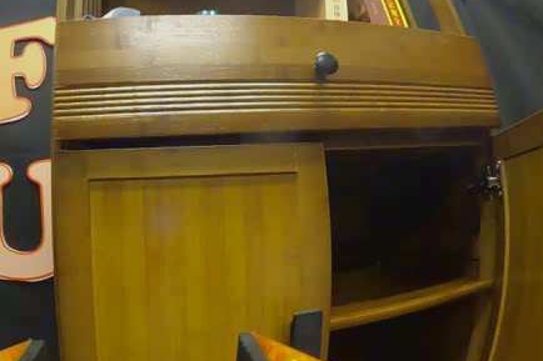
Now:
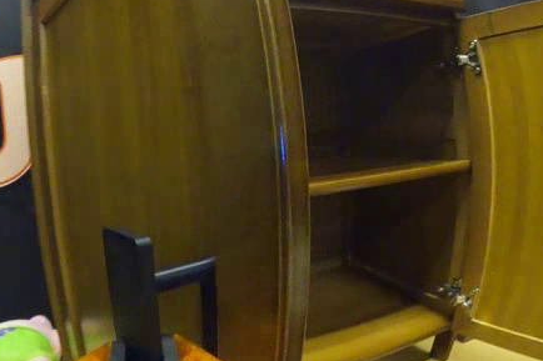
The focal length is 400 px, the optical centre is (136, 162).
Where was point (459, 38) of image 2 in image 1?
[491, 157]
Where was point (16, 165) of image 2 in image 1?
[49, 265]
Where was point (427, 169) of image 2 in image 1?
[444, 295]
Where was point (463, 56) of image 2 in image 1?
[492, 178]
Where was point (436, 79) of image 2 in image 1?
[466, 197]
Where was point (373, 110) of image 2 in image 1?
[404, 222]
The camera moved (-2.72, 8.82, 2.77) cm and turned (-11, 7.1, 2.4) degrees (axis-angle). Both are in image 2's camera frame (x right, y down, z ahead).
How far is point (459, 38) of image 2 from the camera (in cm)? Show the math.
Match in image 1: (491, 157)
Lens distortion: too large to triangulate
Depth ≈ 39.1 cm
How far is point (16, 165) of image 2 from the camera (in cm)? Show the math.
Match in image 1: (49, 265)
Lens distortion: too large to triangulate
Depth ≈ 87.2 cm
